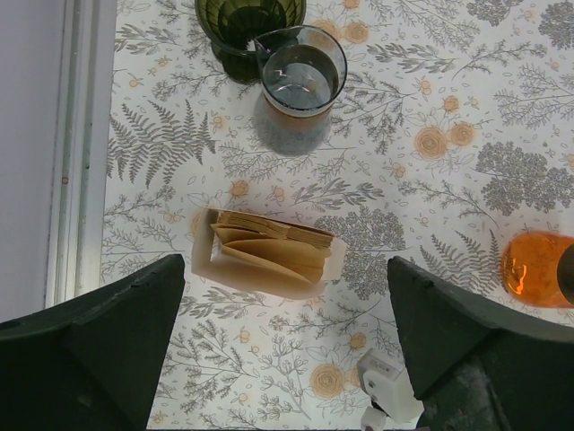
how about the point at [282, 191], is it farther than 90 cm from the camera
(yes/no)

no

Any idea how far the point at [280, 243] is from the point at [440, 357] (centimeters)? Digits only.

20.9

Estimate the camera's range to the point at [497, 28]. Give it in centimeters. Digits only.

43.0

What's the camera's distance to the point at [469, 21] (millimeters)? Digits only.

428

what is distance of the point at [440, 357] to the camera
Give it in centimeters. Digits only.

9.8

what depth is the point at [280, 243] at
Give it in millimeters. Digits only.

300

